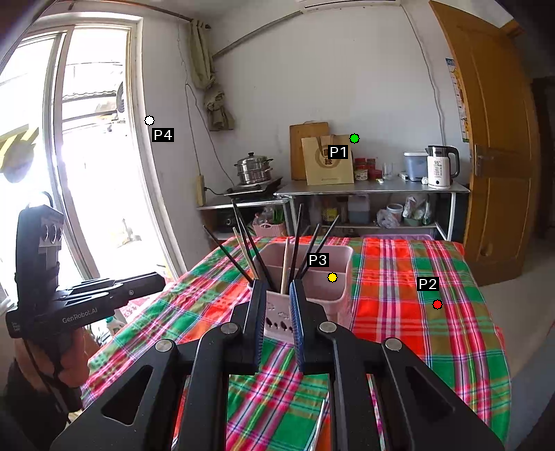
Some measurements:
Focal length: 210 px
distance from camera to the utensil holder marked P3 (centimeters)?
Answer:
about 29.1 cm
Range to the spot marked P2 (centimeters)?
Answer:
about 30.3 cm
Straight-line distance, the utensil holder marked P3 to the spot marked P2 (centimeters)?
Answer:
about 23.9 cm
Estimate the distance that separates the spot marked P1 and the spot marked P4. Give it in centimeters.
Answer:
about 144.5 cm
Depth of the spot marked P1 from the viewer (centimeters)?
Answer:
about 137.9 cm
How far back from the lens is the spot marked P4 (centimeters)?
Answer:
about 109.3 cm
